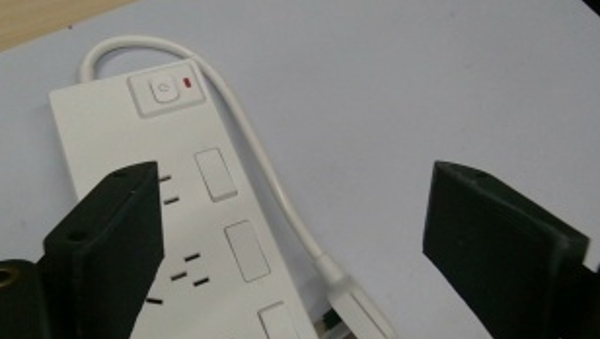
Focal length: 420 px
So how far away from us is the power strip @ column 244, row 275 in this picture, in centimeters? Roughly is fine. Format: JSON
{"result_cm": 20}
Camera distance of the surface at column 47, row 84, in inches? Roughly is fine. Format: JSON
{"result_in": 10}
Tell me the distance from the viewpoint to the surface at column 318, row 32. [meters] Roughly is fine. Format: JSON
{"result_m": 0.31}
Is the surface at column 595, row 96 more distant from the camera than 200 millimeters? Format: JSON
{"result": true}
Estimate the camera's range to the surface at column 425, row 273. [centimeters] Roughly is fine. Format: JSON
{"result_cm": 25}
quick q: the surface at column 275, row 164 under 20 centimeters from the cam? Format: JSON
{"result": false}
